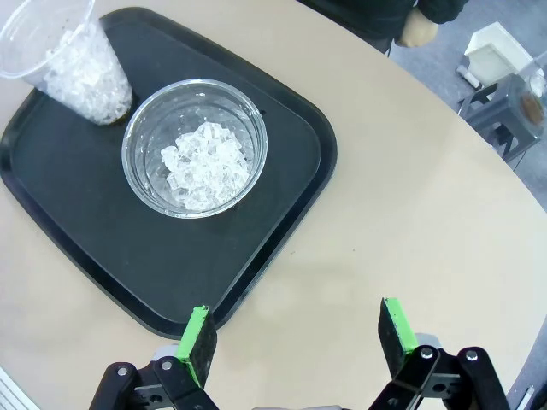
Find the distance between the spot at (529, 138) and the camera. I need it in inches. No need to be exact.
Its depth is about 37 in.
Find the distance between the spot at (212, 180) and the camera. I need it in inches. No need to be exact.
Its depth is about 9 in.
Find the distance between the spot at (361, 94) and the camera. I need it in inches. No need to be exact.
Its depth is about 12 in.
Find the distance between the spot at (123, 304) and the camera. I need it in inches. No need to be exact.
Its depth is about 10 in.
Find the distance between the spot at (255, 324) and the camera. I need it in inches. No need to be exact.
Its depth is about 11 in.
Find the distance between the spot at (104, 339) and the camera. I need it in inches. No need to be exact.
Its depth is about 10 in.
